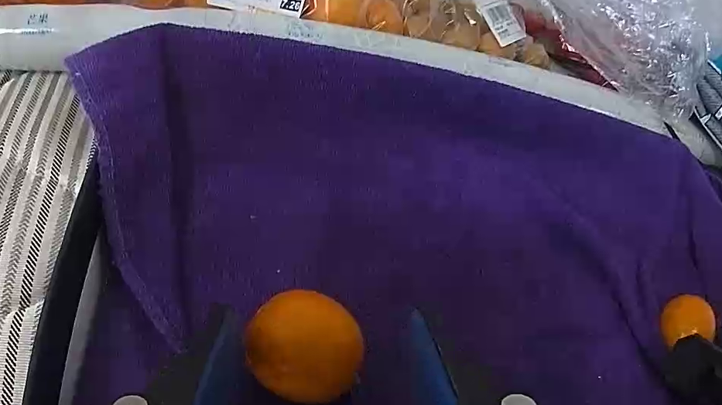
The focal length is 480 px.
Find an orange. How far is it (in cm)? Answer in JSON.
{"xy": [302, 343], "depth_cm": 12.3}
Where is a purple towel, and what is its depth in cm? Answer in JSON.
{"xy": [260, 165], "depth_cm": 19.4}
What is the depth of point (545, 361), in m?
0.163
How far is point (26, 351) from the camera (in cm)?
12.8
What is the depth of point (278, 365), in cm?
12.2
